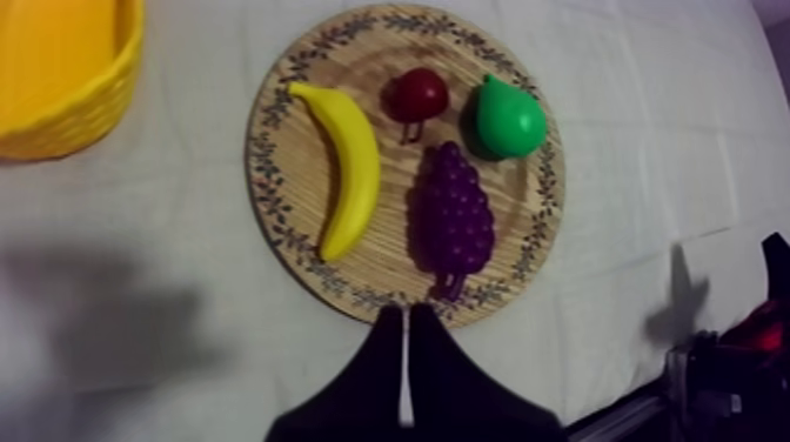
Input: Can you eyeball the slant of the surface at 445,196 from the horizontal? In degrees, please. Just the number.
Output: 35
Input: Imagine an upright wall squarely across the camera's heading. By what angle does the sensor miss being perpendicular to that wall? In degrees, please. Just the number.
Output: 21
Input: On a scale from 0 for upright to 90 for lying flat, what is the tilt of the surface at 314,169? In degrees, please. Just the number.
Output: 76
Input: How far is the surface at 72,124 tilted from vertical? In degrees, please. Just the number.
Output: 6
